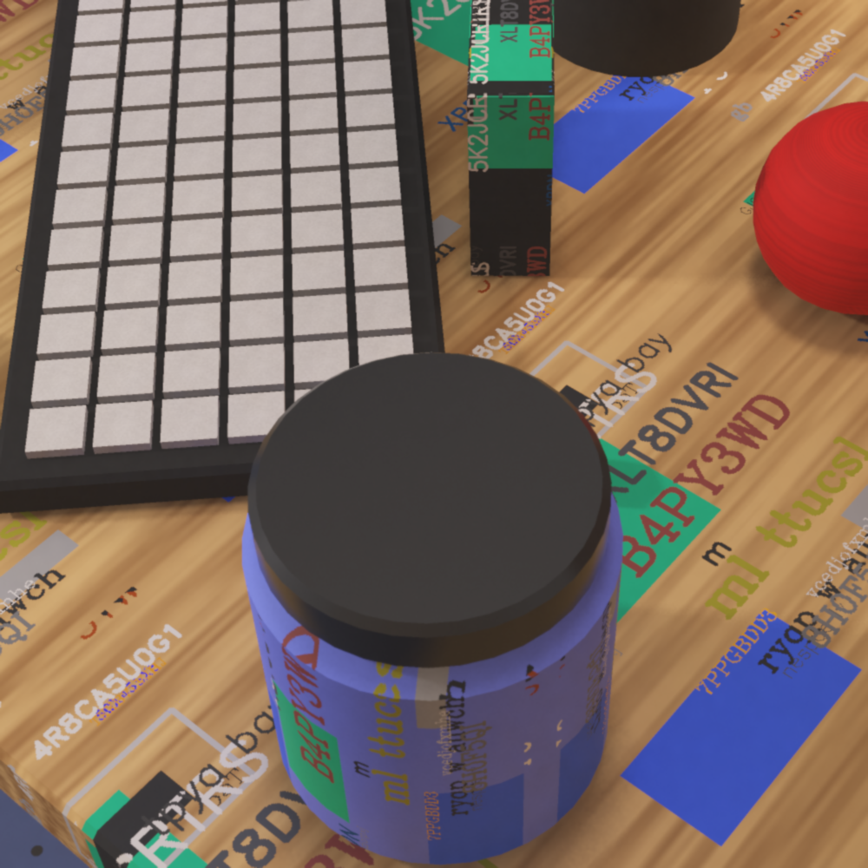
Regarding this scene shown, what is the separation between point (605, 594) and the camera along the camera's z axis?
1.163 feet

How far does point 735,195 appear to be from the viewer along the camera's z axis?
1.819 ft

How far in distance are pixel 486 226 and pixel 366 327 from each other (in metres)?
0.05

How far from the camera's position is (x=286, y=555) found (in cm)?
34.0

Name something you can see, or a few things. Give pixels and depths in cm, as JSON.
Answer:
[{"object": "keyboard", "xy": [210, 239], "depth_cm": 52.4}, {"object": "jar", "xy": [435, 602], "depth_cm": 33.1}]

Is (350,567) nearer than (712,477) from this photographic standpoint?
Yes

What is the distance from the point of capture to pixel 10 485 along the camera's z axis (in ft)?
1.53

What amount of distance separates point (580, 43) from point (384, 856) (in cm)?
31.4

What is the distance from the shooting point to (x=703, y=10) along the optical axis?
58.2 centimetres

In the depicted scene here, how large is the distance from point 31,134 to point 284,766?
10.72 inches

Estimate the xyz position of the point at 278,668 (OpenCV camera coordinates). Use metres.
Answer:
(-0.034, 0.051, 0.363)

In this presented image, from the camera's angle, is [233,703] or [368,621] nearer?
[368,621]

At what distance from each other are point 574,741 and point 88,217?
0.25 meters

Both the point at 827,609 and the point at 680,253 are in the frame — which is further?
the point at 680,253

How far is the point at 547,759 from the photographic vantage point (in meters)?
0.37

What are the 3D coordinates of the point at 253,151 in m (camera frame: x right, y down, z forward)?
(-0.059, -0.093, 0.551)

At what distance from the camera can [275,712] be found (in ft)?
1.28

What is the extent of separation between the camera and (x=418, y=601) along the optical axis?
1.089ft
